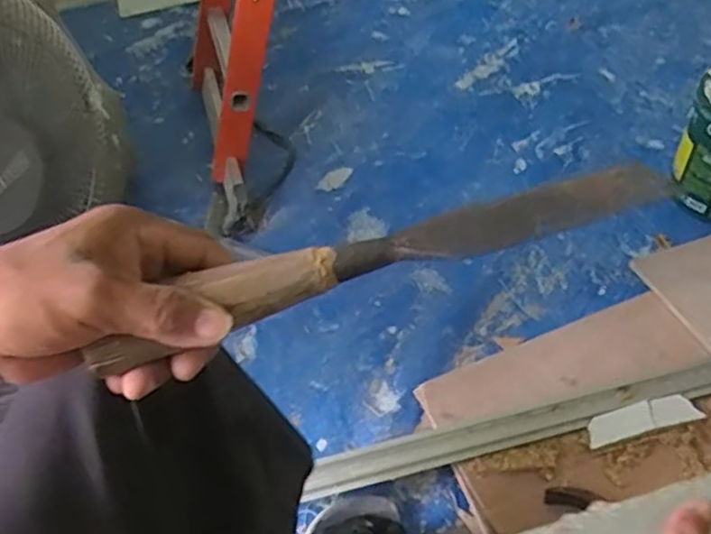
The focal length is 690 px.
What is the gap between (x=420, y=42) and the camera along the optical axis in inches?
64.82

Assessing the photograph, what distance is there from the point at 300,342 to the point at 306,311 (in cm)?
5.3

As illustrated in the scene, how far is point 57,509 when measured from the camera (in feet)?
1.361

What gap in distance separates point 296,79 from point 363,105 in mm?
183

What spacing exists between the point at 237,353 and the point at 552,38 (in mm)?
1081

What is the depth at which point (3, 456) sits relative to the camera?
1.404 feet

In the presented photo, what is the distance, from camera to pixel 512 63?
1.539 metres

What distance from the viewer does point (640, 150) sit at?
1.346m

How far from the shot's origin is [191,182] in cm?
134.9

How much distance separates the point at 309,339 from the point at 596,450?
0.450 meters

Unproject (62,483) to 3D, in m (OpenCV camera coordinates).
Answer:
(-0.179, 0.132, 0.419)

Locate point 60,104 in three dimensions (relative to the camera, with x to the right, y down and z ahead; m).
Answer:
(-0.386, -0.213, 0.899)

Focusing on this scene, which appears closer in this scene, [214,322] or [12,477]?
[214,322]

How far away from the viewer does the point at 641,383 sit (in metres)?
0.917

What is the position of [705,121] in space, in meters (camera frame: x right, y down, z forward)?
(0.561, -0.234, 1.100)

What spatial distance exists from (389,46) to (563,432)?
3.536 ft

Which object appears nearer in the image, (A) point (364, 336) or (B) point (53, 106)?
(B) point (53, 106)

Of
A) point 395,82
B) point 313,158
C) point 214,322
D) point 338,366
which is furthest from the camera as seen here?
point 395,82

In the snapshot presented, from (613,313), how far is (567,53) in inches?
31.02

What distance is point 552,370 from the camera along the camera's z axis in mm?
953

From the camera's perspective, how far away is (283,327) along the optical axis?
3.556 feet

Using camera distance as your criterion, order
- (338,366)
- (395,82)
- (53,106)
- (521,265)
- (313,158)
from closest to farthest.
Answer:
(53,106) < (338,366) < (521,265) < (313,158) < (395,82)

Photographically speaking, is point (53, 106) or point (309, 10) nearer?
point (53, 106)
